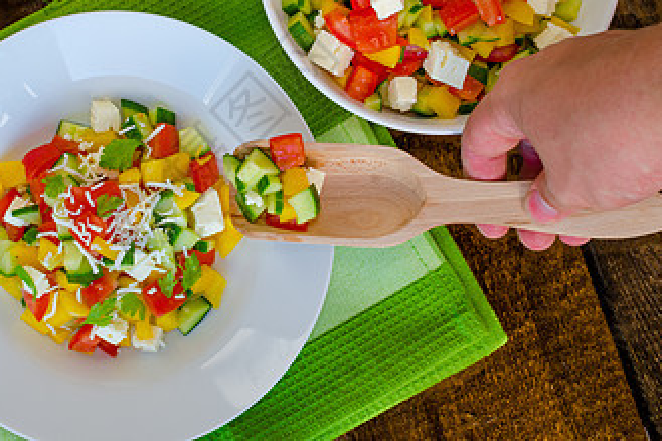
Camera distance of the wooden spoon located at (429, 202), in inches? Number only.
26.4
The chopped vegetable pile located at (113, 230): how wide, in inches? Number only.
5.5
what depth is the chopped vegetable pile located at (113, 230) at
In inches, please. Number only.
27.1
